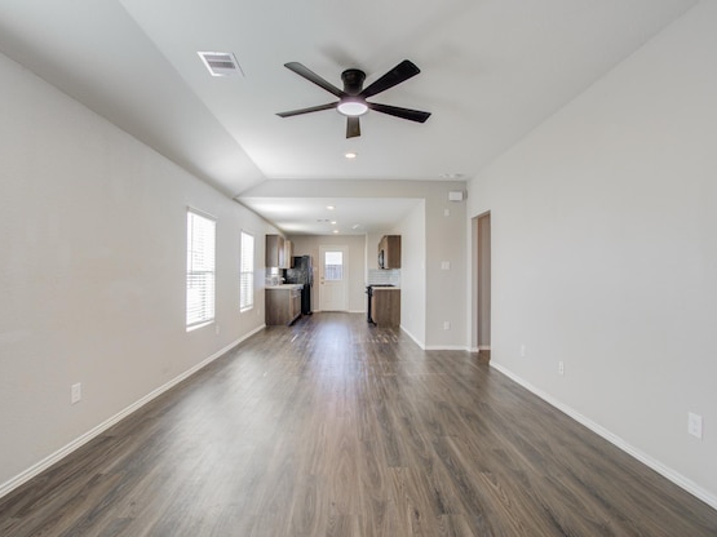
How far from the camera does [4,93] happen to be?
1.84 metres

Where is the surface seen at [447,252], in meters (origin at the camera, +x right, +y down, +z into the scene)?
(1.40, -0.25, 5.32)

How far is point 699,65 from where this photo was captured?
1852 millimetres

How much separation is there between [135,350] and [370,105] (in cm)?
285

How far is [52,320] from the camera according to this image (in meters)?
2.12

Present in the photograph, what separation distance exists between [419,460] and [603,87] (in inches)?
116

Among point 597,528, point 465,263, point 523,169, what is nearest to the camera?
point 597,528

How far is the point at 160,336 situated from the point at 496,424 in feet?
10.5

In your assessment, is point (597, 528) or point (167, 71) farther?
point (167, 71)

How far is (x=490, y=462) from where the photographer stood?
2138 millimetres

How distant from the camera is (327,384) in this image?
3651 millimetres

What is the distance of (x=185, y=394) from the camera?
3326mm

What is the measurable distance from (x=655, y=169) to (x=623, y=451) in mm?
1851

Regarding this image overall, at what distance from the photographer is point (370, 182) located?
5.33 meters

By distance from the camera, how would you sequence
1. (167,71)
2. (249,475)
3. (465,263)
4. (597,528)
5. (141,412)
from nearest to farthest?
(597,528)
(249,475)
(167,71)
(141,412)
(465,263)

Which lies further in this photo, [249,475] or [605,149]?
[605,149]

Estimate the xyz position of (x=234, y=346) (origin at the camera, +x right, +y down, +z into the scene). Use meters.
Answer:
(-2.00, 1.26, 5.44)

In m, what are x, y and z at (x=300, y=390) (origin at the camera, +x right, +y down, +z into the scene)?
(-0.59, 1.25, 3.45)

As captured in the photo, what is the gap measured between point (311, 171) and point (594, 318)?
3805 millimetres

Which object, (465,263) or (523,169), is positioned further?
(465,263)

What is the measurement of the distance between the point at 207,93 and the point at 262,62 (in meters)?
0.70

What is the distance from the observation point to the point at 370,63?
7.72 ft

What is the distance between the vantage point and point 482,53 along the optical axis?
2245 millimetres
